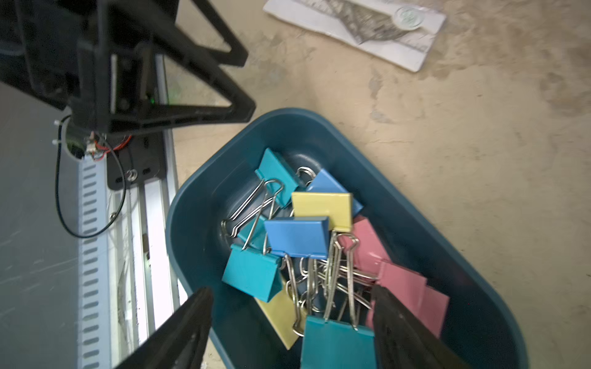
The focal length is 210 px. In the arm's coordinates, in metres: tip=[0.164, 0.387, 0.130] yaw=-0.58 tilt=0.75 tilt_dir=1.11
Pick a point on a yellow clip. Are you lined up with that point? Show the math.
Yellow clip: pixel (312, 204)
Spot straight below the gripper: (304, 273)
Error right in the picture ≈ 0.009 m
Error up in the picture ≈ 0.055 m
Picture right, in the arm's axes = (cos(yaw), sin(yaw)) = (cos(-0.58), sin(-0.58)) = (0.836, -0.548)
Picture up, in the arm's axes = (-sin(yaw), cos(yaw)) = (0.548, 0.836)
Move = error right × picture right + error up × picture up = 0.009 × (0.836, -0.548) + 0.055 × (0.548, 0.836) = (0.038, 0.041) m
New position = tip + move = (0.164, 0.387) + (0.038, 0.041) = (0.202, 0.428) m
Length of the move = √(0.038² + 0.041²) = 0.056 m
Lined up (within 0.02 m)? 0.056 ≥ 0.02, so no
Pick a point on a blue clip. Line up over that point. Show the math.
Blue clip: pixel (298, 236)
Spot straight below the gripper: (304, 273)
Error right in the picture ≈ -0.003 m
Error up in the picture ≈ 0.030 m
Picture right, in the arm's axes = (cos(yaw), sin(yaw)) = (cos(-0.58), sin(-0.58)) = (0.836, -0.548)
Picture up, in the arm's axes = (-sin(yaw), cos(yaw)) = (0.548, 0.836)
Move = error right × picture right + error up × picture up = -0.003 × (0.836, -0.548) + 0.030 × (0.548, 0.836) = (0.014, 0.027) m
New position = tip + move = (0.164, 0.387) + (0.014, 0.027) = (0.178, 0.414) m
Length of the move = √(0.014² + 0.027²) = 0.030 m
Lined up before the move (within 0.02 m)? 0.030 ≥ 0.02, so no
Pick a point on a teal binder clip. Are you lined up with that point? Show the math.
Teal binder clip: pixel (274, 167)
Spot straight below the gripper: (304, 273)
Error right in the picture ≈ -0.029 m
Error up in the picture ≈ 0.094 m
Picture right, in the arm's axes = (cos(yaw), sin(yaw)) = (cos(-0.58), sin(-0.58)) = (0.836, -0.548)
Picture up, in the arm's axes = (-sin(yaw), cos(yaw)) = (0.548, 0.836)
Move = error right × picture right + error up × picture up = -0.029 × (0.836, -0.548) + 0.094 × (0.548, 0.836) = (0.027, 0.094) m
New position = tip + move = (0.164, 0.387) + (0.027, 0.094) = (0.191, 0.481) m
Length of the move = √(0.027² + 0.094²) = 0.098 m
Lined up (within 0.02 m)? 0.098 ≥ 0.02, so no
